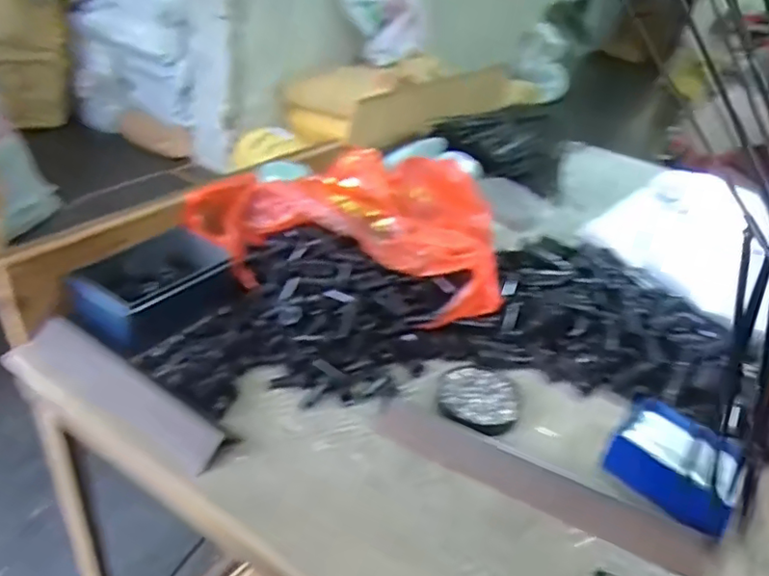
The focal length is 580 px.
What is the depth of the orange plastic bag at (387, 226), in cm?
69.9
